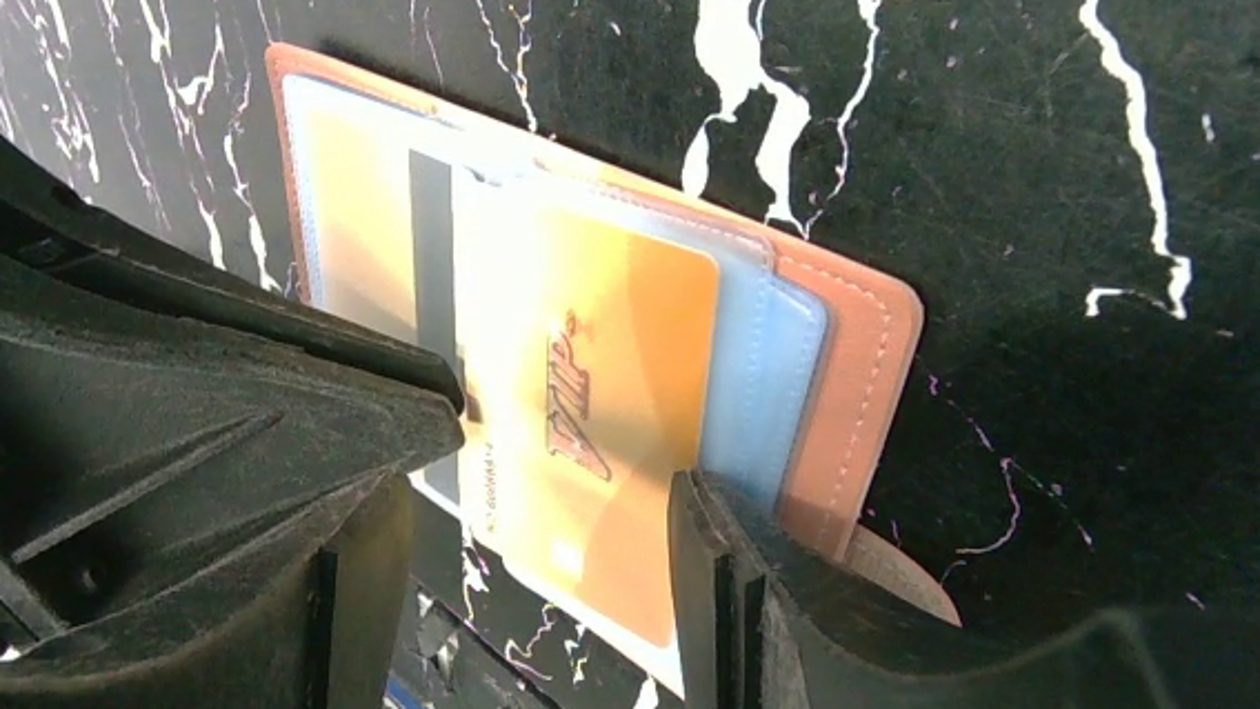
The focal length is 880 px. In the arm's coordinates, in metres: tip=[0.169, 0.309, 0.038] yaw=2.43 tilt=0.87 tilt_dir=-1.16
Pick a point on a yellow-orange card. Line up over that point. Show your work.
Yellow-orange card: at (583, 316)
Spot straight below the gripper: (612, 444)
Error right in the image ≈ -0.008 m
Error up in the image ≈ 0.023 m
Image right, in the arm's axes = (cos(yaw), sin(yaw)) = (cos(2.43), sin(2.43)) = (-0.757, 0.653)
Image up, in the arm's axes = (-sin(yaw), cos(yaw)) = (-0.653, -0.757)
Move = error right · image right + error up · image up = -0.008 · (-0.757, 0.653) + 0.023 · (-0.653, -0.757) = (-0.009, -0.023) m
Goal = tip + move = (0.169, 0.309) + (-0.009, -0.023) = (0.160, 0.286) m
Distance to move = √((-0.009)² + (-0.023)²) = 0.025 m
Lined up already (within 0.02 m)? 0.025 ≥ 0.02, so no
